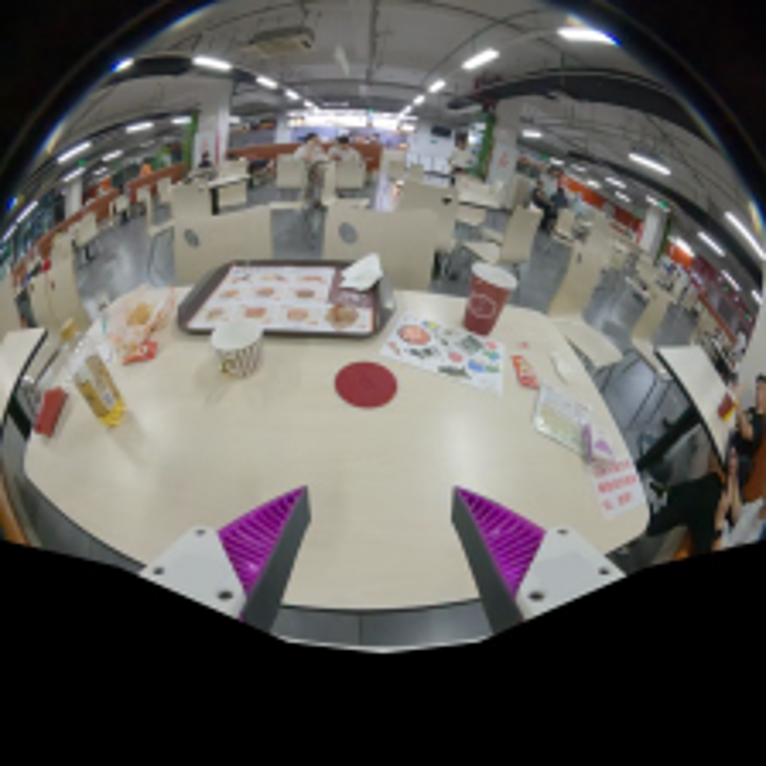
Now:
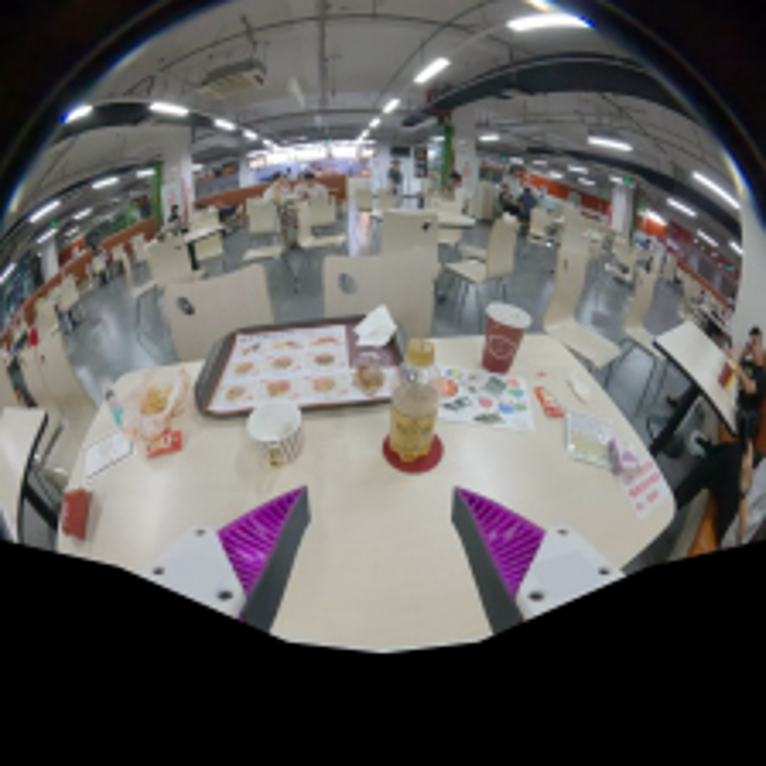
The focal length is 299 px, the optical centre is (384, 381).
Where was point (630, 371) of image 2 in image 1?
[631, 383]
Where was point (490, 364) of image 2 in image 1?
[470, 323]
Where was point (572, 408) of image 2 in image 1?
[550, 384]
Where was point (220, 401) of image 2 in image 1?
[199, 320]
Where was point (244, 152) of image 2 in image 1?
[284, 110]
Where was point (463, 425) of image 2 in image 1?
[425, 373]
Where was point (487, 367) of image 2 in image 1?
[466, 326]
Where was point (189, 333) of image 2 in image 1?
[191, 264]
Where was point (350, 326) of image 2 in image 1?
[339, 269]
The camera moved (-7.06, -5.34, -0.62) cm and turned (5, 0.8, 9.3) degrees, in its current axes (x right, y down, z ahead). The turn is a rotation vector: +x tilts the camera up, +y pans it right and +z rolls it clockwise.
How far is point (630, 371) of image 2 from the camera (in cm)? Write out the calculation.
Match in image 1: (631, 383)
Lens distortion: too large to triangulate
Depth ~ 192.8 cm
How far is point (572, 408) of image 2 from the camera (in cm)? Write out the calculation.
Match in image 1: (550, 384)
Lens distortion: too large to triangulate
Depth ~ 49.6 cm
